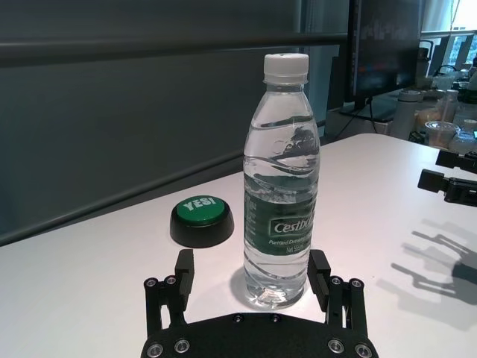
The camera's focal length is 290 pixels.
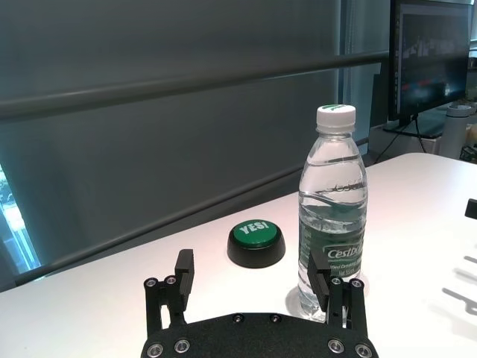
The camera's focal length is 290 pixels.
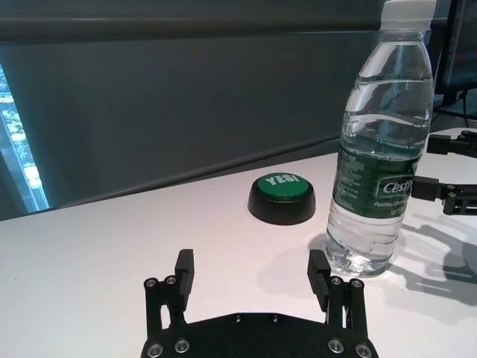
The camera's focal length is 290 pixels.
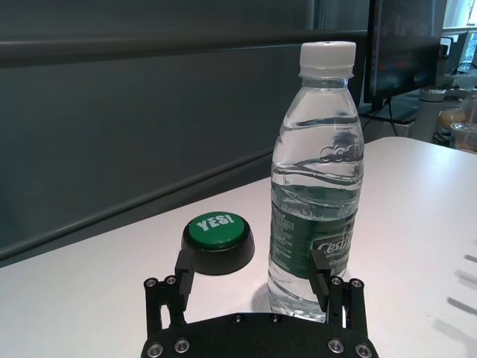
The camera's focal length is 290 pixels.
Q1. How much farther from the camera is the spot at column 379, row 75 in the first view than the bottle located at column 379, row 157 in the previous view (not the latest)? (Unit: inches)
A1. 34.0 inches.

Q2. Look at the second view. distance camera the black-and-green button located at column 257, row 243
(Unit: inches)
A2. 15.6 inches.

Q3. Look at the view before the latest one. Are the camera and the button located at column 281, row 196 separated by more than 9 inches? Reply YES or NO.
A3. YES.

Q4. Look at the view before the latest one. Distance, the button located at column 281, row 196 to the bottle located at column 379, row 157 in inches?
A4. 5.4 inches.

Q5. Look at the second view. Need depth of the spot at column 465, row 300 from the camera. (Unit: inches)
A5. 12.6 inches.

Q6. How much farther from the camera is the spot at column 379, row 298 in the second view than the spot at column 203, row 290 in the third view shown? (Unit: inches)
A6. 2.9 inches.

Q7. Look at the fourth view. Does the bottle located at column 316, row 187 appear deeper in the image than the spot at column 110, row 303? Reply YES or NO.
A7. NO.

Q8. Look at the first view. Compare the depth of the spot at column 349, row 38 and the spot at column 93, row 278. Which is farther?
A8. The spot at column 349, row 38.

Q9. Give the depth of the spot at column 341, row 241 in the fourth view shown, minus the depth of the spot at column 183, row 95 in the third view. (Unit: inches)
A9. -20.6 inches.

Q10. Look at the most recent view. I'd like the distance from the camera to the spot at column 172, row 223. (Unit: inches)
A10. 16.0 inches.

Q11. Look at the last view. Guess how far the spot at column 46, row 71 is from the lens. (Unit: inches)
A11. 22.0 inches.

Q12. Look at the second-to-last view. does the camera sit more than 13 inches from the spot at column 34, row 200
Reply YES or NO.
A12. YES.

